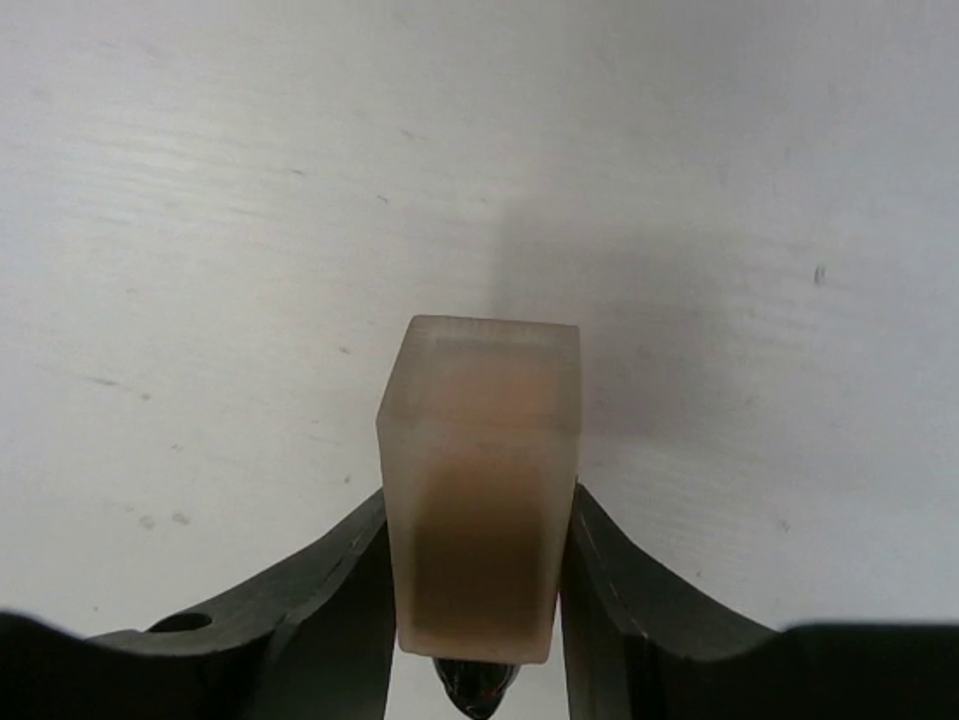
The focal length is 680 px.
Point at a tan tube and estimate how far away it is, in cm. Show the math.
Position in the image: (479, 498)
Edges: (383, 488), (570, 504)
Apparent span = √((570 − 383)² + (504 − 488)²) = 188 px
Physical span ≈ 2.9 cm
Depth = focal length × physical span ÷ apparent span = 680 × 2.9 ÷ 188 = 10.5 cm
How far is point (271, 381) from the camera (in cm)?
19.4
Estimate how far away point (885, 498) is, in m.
0.168
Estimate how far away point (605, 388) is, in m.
0.171
